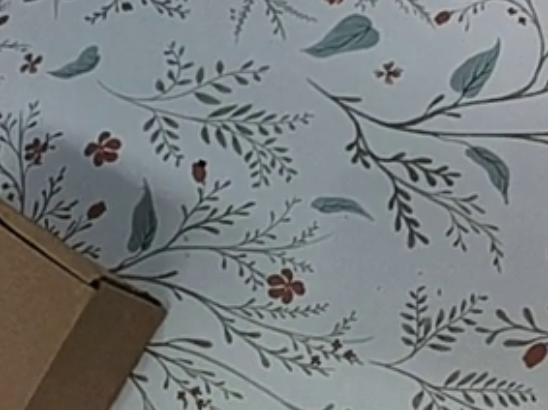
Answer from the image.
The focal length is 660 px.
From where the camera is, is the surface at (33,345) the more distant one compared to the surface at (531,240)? No
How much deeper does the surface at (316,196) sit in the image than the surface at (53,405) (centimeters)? ~5.4 cm
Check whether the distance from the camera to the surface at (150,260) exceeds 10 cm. Yes
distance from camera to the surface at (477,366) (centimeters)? ~24.2 cm
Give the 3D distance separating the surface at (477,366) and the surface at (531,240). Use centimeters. ~5.4 cm
